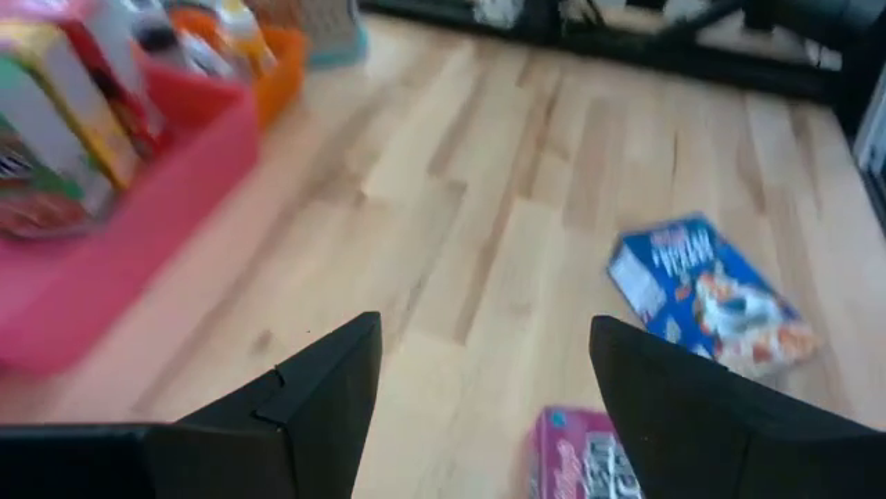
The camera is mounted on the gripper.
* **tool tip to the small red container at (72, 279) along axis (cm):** 13.7
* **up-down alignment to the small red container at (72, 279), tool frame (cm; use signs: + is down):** 4.6
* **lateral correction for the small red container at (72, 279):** left
